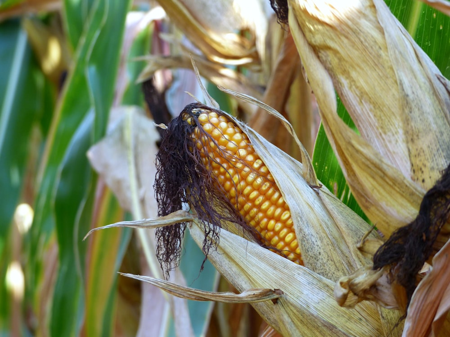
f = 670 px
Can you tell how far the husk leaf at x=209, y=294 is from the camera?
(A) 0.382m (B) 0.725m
(A) 0.382m
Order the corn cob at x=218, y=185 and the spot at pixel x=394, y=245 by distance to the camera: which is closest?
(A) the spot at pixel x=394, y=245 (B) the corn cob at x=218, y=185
(A) the spot at pixel x=394, y=245
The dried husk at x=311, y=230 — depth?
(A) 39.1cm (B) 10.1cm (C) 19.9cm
(A) 39.1cm
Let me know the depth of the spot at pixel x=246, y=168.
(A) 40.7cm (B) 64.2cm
(A) 40.7cm
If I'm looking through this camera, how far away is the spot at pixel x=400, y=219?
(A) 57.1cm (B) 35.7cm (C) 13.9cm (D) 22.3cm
(B) 35.7cm
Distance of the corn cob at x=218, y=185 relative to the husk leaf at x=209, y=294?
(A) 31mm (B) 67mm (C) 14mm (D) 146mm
(B) 67mm
